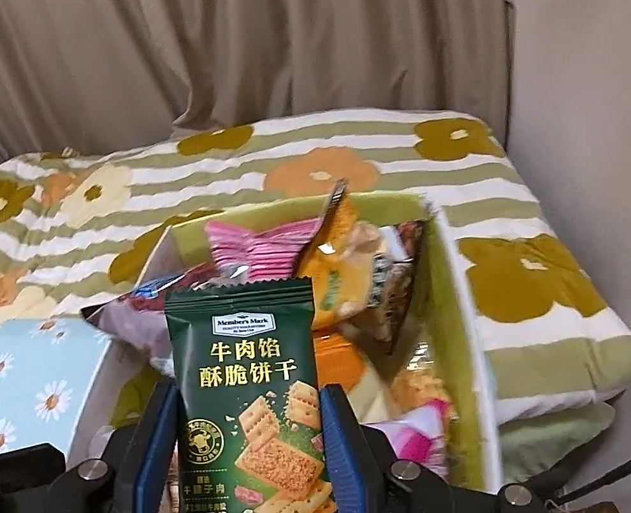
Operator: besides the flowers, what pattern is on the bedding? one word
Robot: Stripes
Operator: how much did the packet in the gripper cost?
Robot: I can't tell the price of the packet from the photo.
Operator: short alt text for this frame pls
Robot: Gripper holding cracker packet over snack box
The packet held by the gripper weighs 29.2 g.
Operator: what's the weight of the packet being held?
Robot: The held packet weighs 29.2 g.
Operator: In this photo, does pixel x=188, y=323 lie less than 9 cm from the point the shot was taken from? True or false?
Robot: False
